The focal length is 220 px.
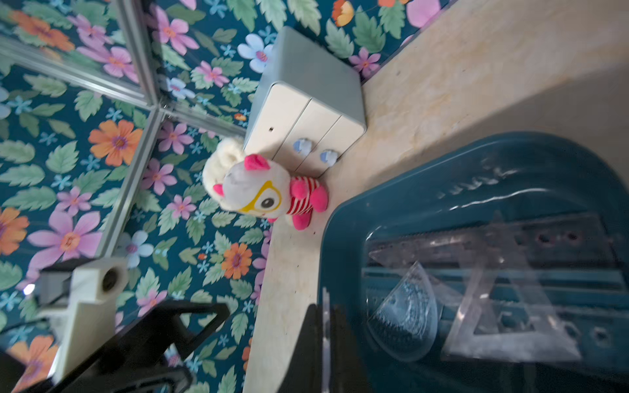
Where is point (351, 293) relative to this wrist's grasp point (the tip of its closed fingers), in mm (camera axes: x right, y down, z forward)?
(34, 68, 181)

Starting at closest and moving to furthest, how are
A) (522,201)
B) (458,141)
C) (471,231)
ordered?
(522,201)
(471,231)
(458,141)

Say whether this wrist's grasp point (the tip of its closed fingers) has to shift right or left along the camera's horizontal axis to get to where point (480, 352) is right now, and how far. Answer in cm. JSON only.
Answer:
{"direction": "right", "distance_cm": 11.6}

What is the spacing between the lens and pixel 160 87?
1.891ft

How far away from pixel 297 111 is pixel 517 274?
302 millimetres

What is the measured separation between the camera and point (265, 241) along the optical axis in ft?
2.506

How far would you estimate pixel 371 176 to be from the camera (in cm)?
33.0

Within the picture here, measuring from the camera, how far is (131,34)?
1.322ft

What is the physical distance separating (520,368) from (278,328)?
0.451 m

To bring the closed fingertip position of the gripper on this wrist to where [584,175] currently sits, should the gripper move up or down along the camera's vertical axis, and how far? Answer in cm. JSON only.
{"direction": "up", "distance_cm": 5.9}

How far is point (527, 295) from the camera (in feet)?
0.488

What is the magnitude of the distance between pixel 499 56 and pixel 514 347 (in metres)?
0.232

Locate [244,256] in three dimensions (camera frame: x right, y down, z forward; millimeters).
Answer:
(-264, 200, 723)

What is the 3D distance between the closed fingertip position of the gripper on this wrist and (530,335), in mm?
147

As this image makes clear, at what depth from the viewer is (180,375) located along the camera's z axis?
0.158 m

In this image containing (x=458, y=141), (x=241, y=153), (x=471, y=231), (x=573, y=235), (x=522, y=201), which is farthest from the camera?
(x=241, y=153)

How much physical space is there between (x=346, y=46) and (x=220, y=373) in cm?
85.3

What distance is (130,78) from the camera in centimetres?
56.2

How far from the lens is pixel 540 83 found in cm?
17.7

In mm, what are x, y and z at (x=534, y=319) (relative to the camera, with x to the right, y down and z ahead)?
(138, 78, 144)

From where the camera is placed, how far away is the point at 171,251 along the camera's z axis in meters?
0.622

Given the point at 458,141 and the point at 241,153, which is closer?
the point at 458,141

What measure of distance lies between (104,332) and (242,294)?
0.545 meters

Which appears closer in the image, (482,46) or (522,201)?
(522,201)

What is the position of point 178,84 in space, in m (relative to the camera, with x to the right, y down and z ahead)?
(-0.377, -0.259, 0.564)

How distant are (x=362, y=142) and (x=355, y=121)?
1.41 inches

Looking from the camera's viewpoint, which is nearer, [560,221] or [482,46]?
[560,221]
